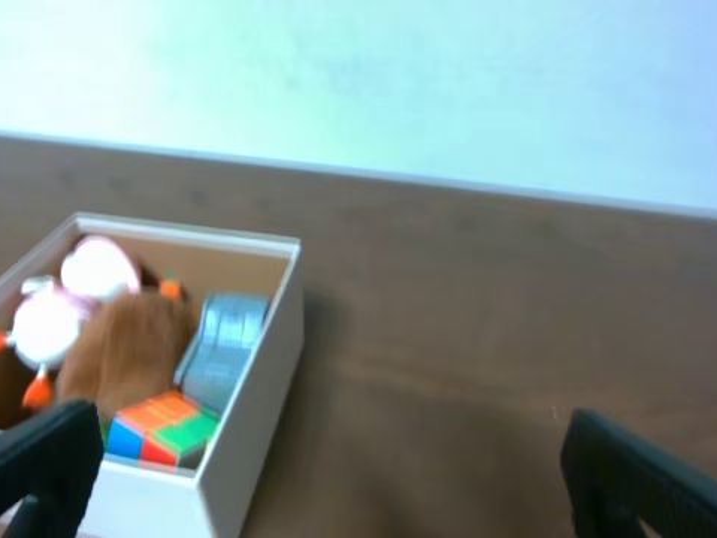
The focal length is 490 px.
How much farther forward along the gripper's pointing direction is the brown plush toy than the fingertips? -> Roughly 17.0 cm ahead of the tips.
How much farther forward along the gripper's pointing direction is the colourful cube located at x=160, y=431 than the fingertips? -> Roughly 12.8 cm ahead of the tips.
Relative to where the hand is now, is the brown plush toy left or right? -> Hmm, left.
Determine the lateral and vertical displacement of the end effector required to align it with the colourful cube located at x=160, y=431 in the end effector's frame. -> You'd move 8.9 cm left and 11.8 cm down.
